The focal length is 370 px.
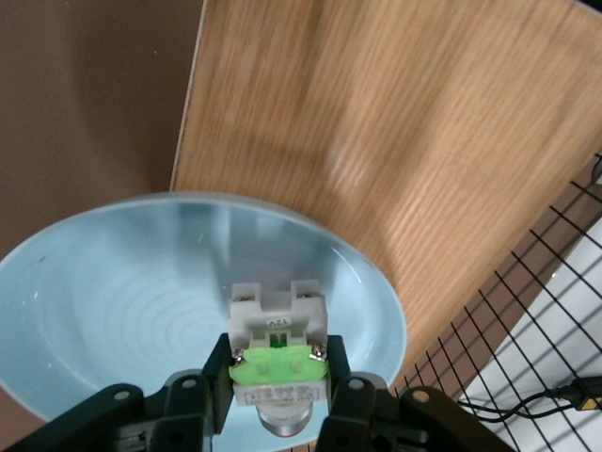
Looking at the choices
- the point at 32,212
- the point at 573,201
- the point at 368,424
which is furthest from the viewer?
the point at 573,201

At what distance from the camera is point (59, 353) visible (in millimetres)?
178

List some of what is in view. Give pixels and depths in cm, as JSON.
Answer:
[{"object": "plate", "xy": [121, 302], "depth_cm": 16.6}, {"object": "red button", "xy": [278, 363], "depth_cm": 13.3}]

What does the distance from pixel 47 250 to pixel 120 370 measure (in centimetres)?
8.7

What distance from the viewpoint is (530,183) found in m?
0.148

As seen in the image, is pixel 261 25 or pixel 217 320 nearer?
pixel 261 25

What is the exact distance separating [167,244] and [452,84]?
12.1cm

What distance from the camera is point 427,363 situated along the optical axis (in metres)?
0.499

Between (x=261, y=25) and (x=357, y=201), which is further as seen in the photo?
(x=357, y=201)

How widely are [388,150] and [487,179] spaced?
0.045m

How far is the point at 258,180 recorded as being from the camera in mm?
136

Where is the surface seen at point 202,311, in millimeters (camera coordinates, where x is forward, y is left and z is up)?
(172, 48, -38)

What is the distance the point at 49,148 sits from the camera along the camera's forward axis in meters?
0.282

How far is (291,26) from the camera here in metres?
0.108

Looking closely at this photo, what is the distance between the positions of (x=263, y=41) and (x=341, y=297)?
110mm

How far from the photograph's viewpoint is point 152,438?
0.285ft

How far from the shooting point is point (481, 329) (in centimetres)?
46.7

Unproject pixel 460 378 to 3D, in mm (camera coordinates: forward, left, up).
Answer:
(533, -230, -218)
